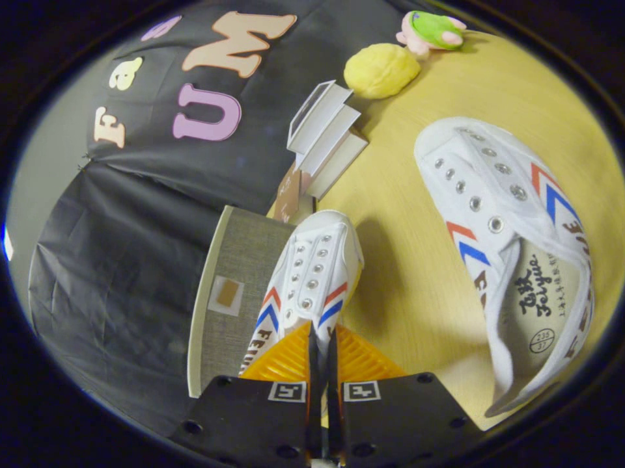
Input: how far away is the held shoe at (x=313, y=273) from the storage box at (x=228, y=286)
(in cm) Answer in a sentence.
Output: From the storage box at (x=228, y=286) to the held shoe at (x=313, y=273) it is 10.0 cm.
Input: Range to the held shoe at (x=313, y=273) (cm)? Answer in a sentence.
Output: Relative to the camera, the held shoe at (x=313, y=273) sits at a depth of 15.2 cm.
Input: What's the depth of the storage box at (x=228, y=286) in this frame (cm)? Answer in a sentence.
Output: The storage box at (x=228, y=286) has a depth from the camera of 19.7 cm.
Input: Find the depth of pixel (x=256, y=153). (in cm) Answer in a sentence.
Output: The distance between the lens and pixel (x=256, y=153) is 91.7 cm.
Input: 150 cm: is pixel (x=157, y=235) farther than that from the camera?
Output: nope
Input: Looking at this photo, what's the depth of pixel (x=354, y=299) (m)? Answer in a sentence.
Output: Pixel (x=354, y=299) is at a depth of 0.245 m.
